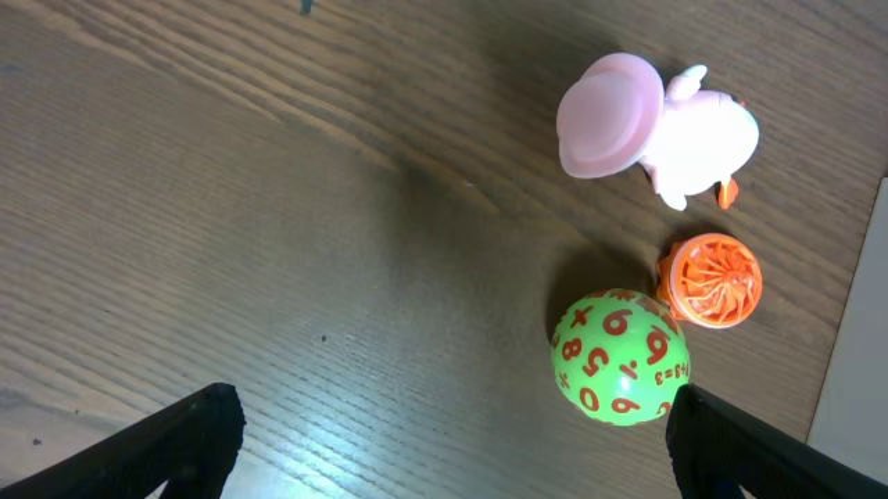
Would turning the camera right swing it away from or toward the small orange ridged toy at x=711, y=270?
Toward

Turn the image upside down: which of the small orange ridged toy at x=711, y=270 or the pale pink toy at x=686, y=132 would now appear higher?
The small orange ridged toy

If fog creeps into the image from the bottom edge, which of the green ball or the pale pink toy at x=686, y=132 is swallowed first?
The green ball

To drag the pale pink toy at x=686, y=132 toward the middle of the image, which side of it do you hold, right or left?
Left

